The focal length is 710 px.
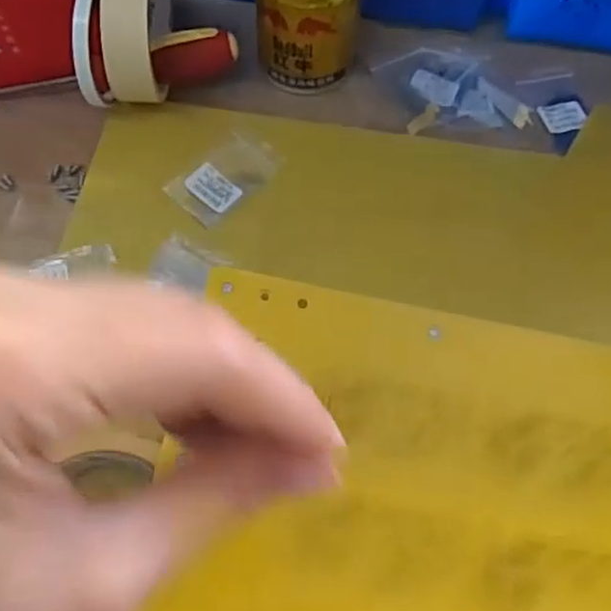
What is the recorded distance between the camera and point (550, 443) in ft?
1.00

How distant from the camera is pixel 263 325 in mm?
315

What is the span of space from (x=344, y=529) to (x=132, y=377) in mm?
181

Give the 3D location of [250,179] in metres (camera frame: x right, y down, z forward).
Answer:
(-0.033, -0.076, 0.407)

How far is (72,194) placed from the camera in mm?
405

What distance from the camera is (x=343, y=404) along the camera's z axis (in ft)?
1.00

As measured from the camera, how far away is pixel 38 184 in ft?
1.34

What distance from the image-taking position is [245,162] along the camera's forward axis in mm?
409

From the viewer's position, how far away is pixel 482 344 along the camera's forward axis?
1.051 ft

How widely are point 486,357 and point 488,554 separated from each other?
7.7cm

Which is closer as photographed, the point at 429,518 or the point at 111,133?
the point at 429,518

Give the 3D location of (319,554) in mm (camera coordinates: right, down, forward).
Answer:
(5, 91, 283)

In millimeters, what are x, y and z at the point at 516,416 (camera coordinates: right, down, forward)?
(87, 44, 307)

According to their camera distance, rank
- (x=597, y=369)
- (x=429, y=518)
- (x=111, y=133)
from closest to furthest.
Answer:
1. (x=429, y=518)
2. (x=597, y=369)
3. (x=111, y=133)

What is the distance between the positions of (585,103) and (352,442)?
0.924 ft

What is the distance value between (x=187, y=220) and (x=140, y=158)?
2.02 inches

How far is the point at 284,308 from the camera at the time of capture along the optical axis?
32.1 cm

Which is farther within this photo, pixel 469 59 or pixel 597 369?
pixel 469 59

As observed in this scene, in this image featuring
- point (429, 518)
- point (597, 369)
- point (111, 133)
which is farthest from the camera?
point (111, 133)

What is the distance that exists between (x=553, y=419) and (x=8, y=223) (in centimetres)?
30.4

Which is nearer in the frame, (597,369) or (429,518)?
(429,518)

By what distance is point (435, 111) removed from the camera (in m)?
0.43

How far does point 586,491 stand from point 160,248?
0.777 feet
